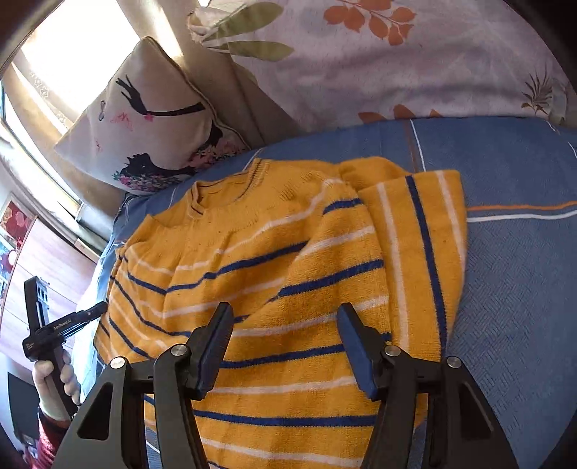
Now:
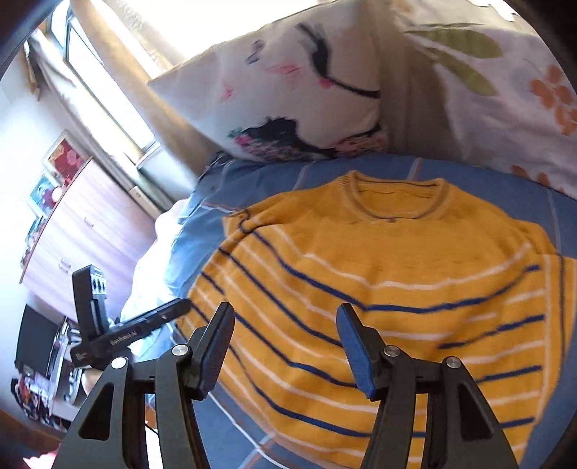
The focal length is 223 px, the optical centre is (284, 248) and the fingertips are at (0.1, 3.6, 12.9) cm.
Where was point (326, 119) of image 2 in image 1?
[166, 144]
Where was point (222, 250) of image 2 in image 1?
[112, 277]
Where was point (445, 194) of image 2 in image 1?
[256, 171]
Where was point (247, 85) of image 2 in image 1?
[105, 137]
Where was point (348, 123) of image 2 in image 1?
[184, 142]
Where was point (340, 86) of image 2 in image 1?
[160, 115]
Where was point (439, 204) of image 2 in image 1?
[254, 183]
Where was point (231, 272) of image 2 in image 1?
[113, 291]
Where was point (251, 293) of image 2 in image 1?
[122, 303]
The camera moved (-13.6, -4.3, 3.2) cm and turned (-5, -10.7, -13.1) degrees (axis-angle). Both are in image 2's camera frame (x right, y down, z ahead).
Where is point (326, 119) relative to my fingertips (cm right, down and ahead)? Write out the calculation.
In image 1: (166, 144)
Lens distortion: too large to triangulate
Estimated depth ~ 24.6 cm
Right of the camera ~ 5.3 cm
Down from the camera ~ -16.5 cm
From the fingertips = (right, down, depth) - fingertips = (5.3, -16.5, 24.6) - (0.1, 3.6, 12.9) = (5.2, -20.1, 11.7) cm
Is that point where the fingertips would close? no
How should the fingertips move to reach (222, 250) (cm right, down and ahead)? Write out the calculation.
In image 1: (112, 277)
Lens distortion: too large to triangulate
Estimated depth ~ 30.5 cm
Right of the camera ~ -8.7 cm
Down from the camera ~ 0.3 cm
From the fingertips = (right, down, depth) - fingertips = (-8.7, 0.3, 30.5) - (0.1, 3.6, 12.9) = (-8.8, -3.3, 17.6) cm
Is that point where the fingertips would close? no
